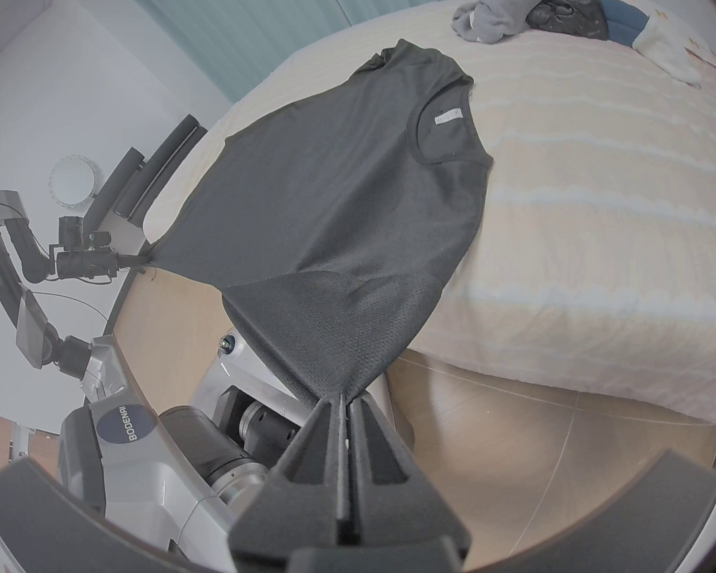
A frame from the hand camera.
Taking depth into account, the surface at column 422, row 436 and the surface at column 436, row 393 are 0.100 m apart.
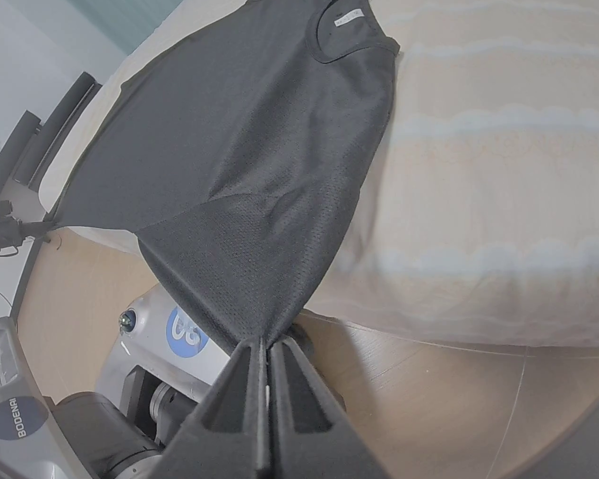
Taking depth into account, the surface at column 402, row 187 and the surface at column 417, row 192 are 0.009 m apart.
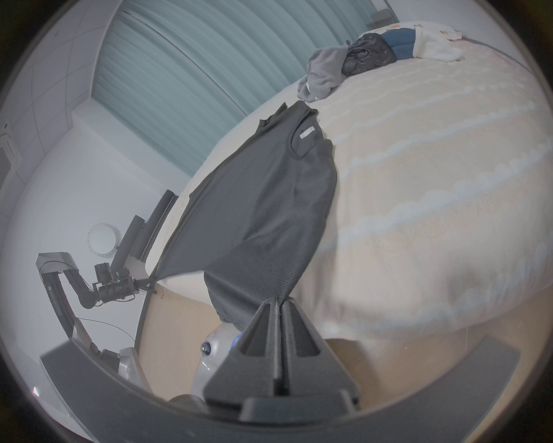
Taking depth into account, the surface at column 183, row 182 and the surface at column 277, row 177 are 2.807 m apart.
